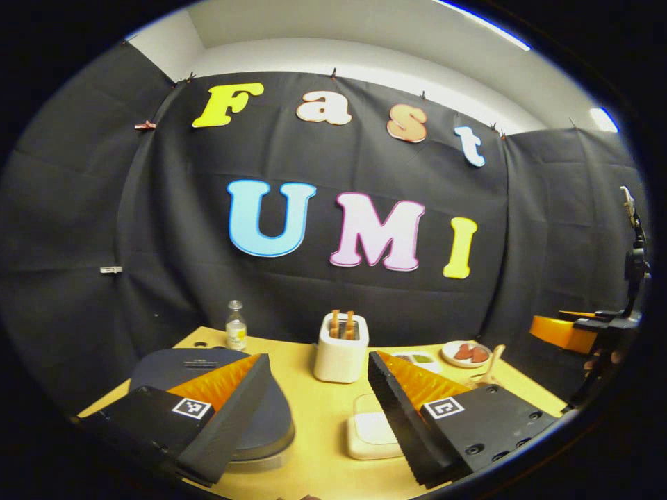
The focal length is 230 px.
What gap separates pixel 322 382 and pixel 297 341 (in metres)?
0.308

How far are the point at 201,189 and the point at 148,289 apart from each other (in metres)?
0.517

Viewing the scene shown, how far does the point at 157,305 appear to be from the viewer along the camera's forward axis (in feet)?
2.192

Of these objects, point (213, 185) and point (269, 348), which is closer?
point (269, 348)

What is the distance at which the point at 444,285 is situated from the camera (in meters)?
0.856

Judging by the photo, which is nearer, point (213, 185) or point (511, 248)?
point (213, 185)

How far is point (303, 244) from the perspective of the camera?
792 millimetres

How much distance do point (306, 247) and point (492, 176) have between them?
1005mm

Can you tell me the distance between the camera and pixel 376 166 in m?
0.813

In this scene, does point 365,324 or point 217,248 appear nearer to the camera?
point 365,324

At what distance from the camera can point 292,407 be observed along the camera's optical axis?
0.382 m

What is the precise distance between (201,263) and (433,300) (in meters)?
0.944

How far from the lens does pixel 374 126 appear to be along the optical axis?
79.7cm

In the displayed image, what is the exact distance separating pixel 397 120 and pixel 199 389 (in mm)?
1085

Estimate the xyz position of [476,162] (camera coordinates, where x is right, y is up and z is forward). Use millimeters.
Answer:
(693, 480, 827)

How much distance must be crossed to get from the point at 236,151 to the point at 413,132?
75.0 cm

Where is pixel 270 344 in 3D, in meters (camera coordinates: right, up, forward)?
(-0.214, -0.374, 0.683)

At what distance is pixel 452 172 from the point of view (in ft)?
2.735

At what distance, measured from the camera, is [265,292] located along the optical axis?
0.771 m

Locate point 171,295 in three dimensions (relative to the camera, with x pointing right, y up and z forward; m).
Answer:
(-0.646, -0.205, 0.698)

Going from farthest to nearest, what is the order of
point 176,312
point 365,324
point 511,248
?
1. point 511,248
2. point 176,312
3. point 365,324

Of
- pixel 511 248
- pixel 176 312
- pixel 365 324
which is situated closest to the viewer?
pixel 365 324

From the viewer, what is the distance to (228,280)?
2.450 feet
